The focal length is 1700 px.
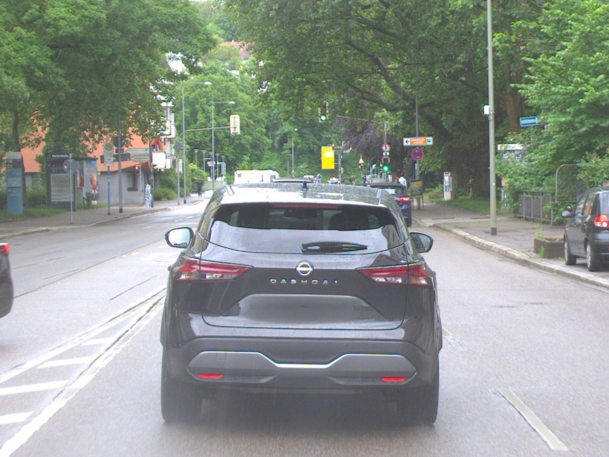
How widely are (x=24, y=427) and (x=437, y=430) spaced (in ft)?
10.1

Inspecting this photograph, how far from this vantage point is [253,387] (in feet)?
33.2

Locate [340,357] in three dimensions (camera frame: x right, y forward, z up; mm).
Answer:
(211, 10124, -763)

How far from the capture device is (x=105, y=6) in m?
61.6

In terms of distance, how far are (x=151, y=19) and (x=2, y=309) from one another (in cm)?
5022

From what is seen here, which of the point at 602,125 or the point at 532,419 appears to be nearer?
the point at 532,419

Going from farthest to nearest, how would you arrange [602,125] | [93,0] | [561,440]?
[93,0] → [602,125] → [561,440]

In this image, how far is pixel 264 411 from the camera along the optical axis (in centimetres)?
1014

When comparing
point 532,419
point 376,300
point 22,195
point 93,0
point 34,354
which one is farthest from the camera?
point 22,195

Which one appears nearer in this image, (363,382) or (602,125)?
(363,382)

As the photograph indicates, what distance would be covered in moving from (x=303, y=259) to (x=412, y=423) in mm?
1224

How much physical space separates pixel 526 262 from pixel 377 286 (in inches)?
913

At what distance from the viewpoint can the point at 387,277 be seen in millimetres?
10336

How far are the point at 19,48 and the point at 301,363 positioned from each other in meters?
52.0

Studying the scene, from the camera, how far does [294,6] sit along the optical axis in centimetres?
7567

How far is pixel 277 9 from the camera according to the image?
76519 millimetres

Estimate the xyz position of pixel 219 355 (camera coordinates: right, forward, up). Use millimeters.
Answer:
(-506, 10145, -748)

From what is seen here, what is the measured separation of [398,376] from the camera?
10.1m

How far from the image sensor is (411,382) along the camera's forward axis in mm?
10098

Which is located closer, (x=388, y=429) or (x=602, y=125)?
(x=388, y=429)

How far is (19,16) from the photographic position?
2488 inches

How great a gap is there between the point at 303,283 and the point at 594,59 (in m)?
40.4

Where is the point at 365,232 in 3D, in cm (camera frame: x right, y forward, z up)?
(37, 1027, -2)
